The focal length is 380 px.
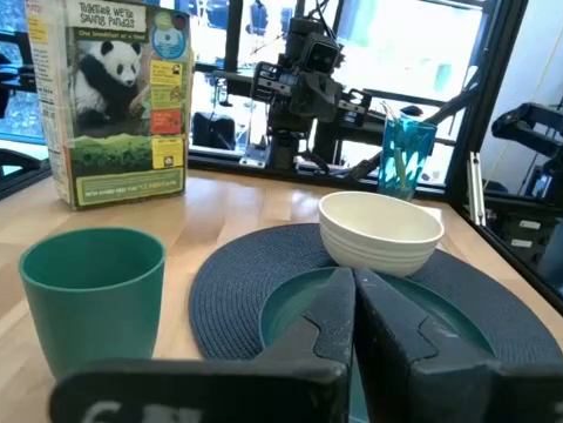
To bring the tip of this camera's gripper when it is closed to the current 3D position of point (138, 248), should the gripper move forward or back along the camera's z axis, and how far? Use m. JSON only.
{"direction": "forward", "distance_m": 0.174}

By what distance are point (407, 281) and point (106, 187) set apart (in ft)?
1.371

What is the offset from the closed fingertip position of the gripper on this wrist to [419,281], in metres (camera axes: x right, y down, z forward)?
(0.150, 0.066, 0.345)

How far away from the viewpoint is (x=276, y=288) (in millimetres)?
361

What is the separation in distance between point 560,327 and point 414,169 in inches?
13.14

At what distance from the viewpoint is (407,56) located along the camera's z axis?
3331 mm

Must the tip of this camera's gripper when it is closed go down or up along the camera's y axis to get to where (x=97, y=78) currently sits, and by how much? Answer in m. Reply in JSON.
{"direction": "up", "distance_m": 0.185}

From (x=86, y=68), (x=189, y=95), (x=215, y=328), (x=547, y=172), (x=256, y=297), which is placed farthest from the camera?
(x=547, y=172)

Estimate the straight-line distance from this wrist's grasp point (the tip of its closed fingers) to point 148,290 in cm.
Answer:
16.8

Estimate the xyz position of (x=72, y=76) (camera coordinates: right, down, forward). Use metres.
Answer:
(-0.246, -0.159, 0.471)

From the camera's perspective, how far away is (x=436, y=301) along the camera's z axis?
0.366m

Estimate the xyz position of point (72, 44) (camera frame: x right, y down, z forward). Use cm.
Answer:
(-23.9, -19.2, 45.7)

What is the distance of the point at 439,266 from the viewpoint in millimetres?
494

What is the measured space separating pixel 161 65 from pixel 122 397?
55.9 centimetres

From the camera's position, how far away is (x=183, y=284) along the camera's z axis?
0.406 metres

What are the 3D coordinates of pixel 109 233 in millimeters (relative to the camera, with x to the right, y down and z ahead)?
(-121, 16, 280)

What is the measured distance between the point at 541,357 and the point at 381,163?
16.19 inches

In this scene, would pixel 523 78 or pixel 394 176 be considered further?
pixel 523 78

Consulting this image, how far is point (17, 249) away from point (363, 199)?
413 mm

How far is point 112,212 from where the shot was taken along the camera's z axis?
54.4 centimetres

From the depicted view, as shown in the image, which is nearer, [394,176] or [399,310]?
[399,310]

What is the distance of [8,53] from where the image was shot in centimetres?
231.7

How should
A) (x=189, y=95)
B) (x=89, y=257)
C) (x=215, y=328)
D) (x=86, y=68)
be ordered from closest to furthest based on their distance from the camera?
1. (x=89, y=257)
2. (x=215, y=328)
3. (x=86, y=68)
4. (x=189, y=95)

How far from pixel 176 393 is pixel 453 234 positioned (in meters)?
0.658

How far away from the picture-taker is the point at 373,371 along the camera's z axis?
0.258 feet

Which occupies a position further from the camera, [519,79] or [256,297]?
[519,79]

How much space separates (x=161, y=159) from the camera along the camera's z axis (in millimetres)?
584
